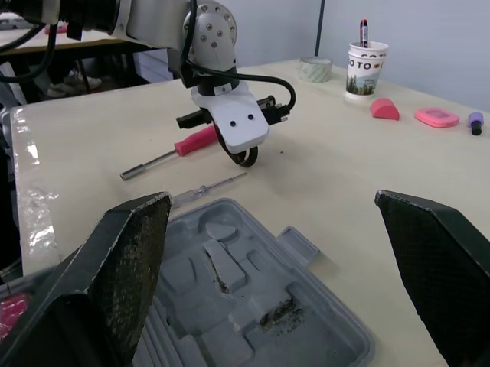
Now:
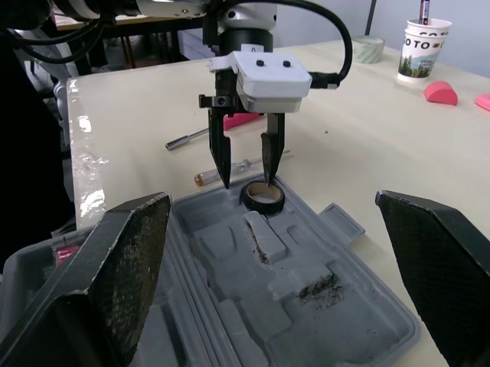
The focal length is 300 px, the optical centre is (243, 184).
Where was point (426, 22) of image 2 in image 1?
[366, 45]
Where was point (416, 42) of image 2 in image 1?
[359, 63]
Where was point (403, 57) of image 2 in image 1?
[349, 77]
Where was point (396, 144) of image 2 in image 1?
[347, 160]
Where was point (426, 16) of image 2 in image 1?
[365, 39]
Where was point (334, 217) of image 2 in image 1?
[291, 240]
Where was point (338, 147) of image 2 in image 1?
[293, 167]
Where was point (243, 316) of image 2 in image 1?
[205, 351]
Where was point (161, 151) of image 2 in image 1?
[115, 182]
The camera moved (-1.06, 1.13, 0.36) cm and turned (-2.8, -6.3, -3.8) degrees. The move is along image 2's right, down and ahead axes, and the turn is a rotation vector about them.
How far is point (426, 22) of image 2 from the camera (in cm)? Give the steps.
In image 1: (366, 45)
Lens distortion: small
Corrected for the turn = (366, 45) rotated by (2.8, 6.3, 3.8) degrees = (421, 29)
Shift in y = 29 − 22 = 7 px, too small to triangulate
Depth ≈ 52.2 cm
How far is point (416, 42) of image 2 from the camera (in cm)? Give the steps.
In image 1: (359, 63)
Lens distortion: small
Corrected for the turn = (359, 63) rotated by (2.8, 6.3, 3.8) degrees = (411, 48)
Shift in y = 48 − 42 = 6 px, too small to triangulate
Depth ≈ 51.4 cm
